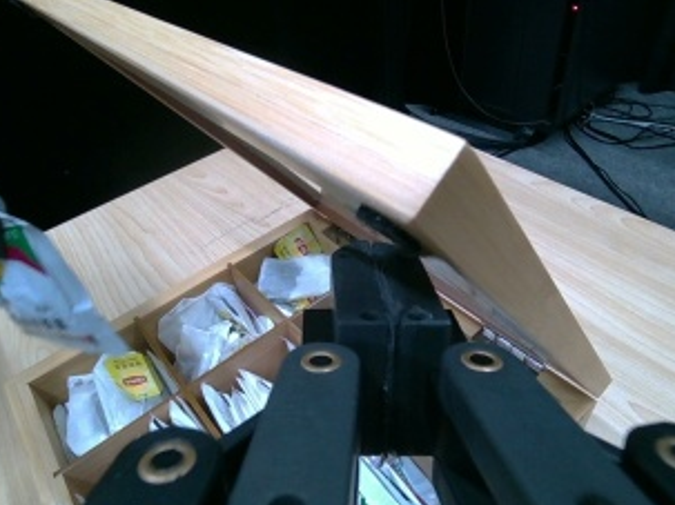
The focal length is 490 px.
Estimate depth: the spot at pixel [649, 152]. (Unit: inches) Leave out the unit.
63.8
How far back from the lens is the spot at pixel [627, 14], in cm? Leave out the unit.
164.0
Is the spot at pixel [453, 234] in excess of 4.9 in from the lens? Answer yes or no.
No
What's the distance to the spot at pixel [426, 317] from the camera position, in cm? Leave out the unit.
8.0
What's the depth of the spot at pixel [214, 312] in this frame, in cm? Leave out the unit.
31.4
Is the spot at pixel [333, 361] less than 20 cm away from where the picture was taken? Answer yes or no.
Yes
